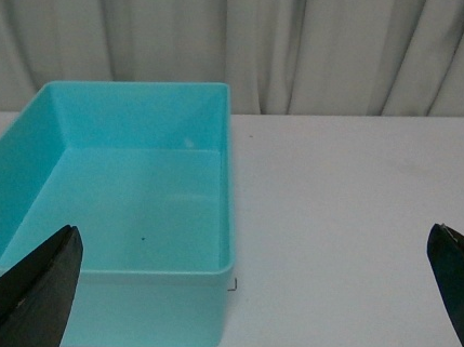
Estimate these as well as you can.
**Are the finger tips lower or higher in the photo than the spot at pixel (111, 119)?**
Lower.

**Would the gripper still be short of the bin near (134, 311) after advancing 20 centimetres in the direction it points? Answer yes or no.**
No.

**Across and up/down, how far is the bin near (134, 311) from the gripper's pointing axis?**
63 millimetres left; 198 millimetres down.

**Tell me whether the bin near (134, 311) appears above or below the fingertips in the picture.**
Below.

